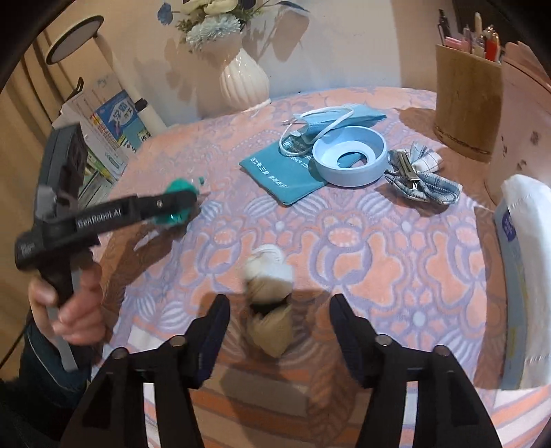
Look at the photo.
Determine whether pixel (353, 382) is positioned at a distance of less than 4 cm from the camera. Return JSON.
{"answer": false}
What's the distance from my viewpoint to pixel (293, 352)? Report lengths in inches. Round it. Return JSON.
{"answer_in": 4}
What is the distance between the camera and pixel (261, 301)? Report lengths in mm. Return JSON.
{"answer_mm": 114}
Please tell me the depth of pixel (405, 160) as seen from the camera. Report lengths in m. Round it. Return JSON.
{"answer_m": 0.15}
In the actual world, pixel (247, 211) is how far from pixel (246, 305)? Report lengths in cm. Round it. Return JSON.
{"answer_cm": 9}
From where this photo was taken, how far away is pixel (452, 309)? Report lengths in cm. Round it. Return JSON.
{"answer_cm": 9}
